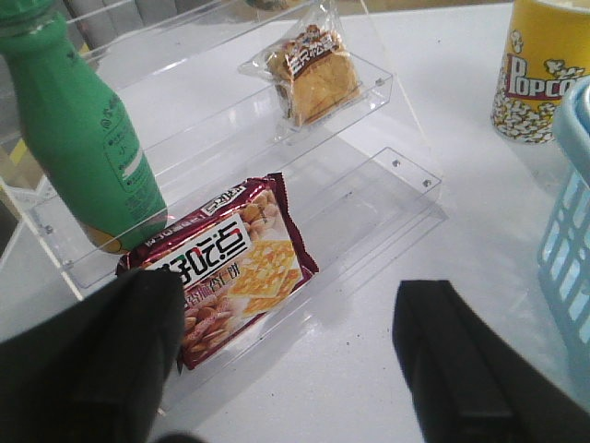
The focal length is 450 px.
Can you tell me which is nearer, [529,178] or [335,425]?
[335,425]

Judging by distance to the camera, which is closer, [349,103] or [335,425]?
[335,425]

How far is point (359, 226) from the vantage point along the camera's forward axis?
0.486 m

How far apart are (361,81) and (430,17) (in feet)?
1.292

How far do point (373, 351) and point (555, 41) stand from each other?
1.127ft

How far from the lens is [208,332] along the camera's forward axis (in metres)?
0.369

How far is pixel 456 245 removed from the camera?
461mm

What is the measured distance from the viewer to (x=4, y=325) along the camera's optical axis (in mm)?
440

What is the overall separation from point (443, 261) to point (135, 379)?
1.356 feet

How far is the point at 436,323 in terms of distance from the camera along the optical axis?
0.091 meters

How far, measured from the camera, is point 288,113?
42.4 cm

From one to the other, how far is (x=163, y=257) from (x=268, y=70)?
0.620 ft

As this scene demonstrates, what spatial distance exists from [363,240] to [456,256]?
0.093 m

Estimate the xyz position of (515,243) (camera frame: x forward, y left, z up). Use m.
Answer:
(0.457, -0.221, -0.042)

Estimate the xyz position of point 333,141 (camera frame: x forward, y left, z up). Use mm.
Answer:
(581, -48, 76)

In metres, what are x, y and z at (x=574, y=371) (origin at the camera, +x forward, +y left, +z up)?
(0.372, -0.228, -0.139)

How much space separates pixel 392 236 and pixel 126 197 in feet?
0.888

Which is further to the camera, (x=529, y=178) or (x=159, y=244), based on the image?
(x=529, y=178)

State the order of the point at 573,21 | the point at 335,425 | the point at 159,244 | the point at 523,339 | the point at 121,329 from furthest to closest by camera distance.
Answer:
the point at 573,21 → the point at 523,339 → the point at 335,425 → the point at 159,244 → the point at 121,329

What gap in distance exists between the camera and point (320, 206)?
1.673 ft

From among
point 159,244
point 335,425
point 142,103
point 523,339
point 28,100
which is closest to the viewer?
point 28,100

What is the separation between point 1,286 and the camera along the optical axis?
1.544 feet

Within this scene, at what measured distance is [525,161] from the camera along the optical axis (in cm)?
52.9
